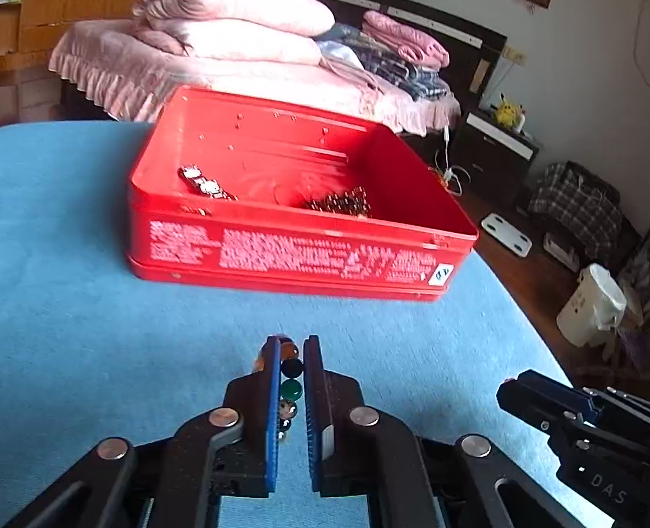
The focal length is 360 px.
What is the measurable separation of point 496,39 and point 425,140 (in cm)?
100.1

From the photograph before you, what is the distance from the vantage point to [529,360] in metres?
0.27

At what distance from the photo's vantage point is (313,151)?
0.42 meters

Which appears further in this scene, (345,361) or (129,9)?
(129,9)

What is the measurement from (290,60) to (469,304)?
1.24 meters

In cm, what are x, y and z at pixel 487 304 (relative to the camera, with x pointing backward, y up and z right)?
(-31.8, -3.8, 15.4)

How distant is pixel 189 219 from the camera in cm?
19.3

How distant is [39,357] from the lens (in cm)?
14.8

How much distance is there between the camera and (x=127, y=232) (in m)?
0.24

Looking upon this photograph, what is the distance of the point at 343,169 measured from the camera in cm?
43.6

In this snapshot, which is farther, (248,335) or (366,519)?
(248,335)

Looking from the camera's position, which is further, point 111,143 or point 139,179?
point 111,143

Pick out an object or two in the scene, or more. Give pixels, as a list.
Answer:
- bead bracelet (287,385)

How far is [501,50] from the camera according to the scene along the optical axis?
191.4cm

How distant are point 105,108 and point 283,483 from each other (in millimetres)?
1412

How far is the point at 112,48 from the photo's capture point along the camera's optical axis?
106.3 centimetres

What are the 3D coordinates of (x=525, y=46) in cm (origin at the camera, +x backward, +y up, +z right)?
(-183.3, 142.4, 139.3)

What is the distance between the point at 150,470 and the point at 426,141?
2.13 meters
